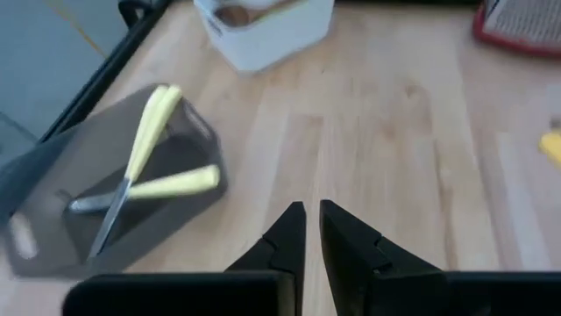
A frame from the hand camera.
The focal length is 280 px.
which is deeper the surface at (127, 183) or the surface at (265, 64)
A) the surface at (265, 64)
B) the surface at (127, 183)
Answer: A) the surface at (265, 64)
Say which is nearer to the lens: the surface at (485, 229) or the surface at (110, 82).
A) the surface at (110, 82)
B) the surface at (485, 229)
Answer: B) the surface at (485, 229)
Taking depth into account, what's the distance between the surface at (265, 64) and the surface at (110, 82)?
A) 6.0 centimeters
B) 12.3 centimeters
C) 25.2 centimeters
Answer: C) 25.2 centimeters
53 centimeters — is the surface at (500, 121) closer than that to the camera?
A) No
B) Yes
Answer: B) Yes
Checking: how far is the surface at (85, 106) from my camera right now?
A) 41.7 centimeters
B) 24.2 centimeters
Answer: A) 41.7 centimeters
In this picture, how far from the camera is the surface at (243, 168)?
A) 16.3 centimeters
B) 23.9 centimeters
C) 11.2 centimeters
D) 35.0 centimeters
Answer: D) 35.0 centimeters
